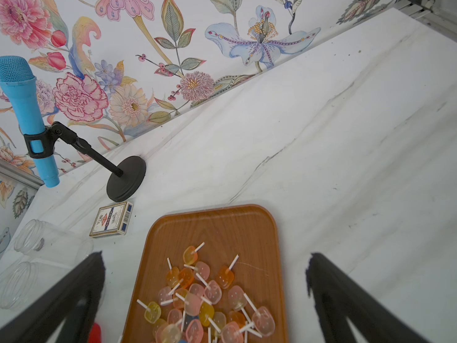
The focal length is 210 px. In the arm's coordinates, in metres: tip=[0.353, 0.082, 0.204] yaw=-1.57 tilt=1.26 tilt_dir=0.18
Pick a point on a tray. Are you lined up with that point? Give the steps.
Tray: pixel (238, 229)
Going straight down, the gripper lands at: (297, 319)
Offset right in the picture ~ -0.053 m
Offset up in the picture ~ 0.098 m
Picture right, in the arm's axes = (cos(yaw), sin(yaw)) = (cos(-1.57), sin(-1.57)) = (0.001, -1.000)
Picture up, in the arm's axes = (-sin(yaw), cos(yaw)) = (1.000, 0.001)
Move = offset right * picture right + offset up * picture up = -0.053 * (0.001, -1.000) + 0.098 * (1.000, 0.001) = (0.098, 0.053) m
Target = tip + move = (0.353, 0.082) + (0.098, 0.053) = (0.451, 0.135) m
Length of the move = sqrt(0.098**2 + 0.053**2) = 0.111 m
Lined up (within 0.02 m)? 0.111 >= 0.02, so no
